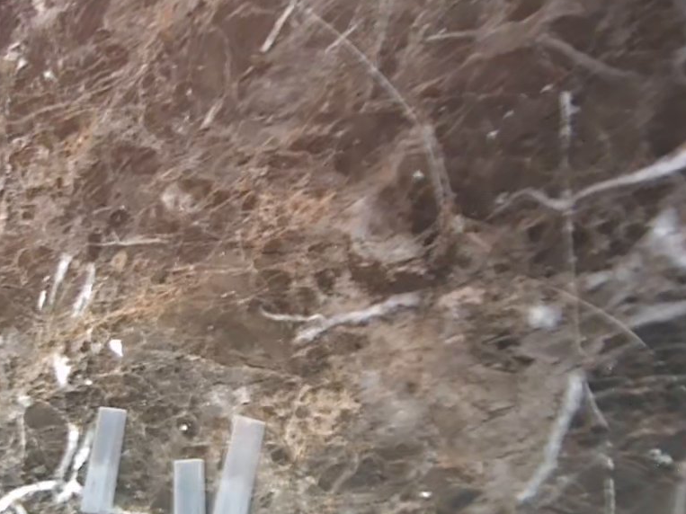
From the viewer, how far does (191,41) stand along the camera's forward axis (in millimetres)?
275

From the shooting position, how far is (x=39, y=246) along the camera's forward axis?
0.900ft

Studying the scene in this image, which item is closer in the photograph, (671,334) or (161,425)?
(671,334)

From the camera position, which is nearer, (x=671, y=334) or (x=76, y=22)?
(x=671, y=334)

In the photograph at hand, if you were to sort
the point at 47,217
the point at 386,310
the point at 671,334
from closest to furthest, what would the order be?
the point at 671,334
the point at 386,310
the point at 47,217

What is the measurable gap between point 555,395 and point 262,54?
6.69 inches

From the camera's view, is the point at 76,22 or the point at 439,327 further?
the point at 76,22

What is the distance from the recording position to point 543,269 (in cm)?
21.6

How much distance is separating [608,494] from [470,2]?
0.546ft

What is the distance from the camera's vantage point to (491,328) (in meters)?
0.22

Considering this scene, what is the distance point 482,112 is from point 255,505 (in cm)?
15.9

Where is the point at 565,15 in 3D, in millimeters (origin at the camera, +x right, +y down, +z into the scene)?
(75, -77, 233)

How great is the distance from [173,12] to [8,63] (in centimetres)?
10.2

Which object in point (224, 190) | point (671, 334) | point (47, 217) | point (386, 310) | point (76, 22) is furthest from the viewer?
point (76, 22)

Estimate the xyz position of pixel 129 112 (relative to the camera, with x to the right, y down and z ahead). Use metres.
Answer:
(-0.102, -0.063, 0.276)

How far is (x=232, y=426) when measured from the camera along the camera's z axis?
0.23 meters

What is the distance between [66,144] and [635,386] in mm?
255

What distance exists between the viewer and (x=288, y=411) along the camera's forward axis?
22.7 cm

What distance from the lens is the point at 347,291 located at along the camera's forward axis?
0.758 ft

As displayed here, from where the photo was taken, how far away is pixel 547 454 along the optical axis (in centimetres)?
20.3

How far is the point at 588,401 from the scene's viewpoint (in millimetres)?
203

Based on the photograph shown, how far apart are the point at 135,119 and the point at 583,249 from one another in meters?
0.19

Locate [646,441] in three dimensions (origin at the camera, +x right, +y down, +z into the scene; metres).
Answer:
(0.089, 0.053, 0.197)
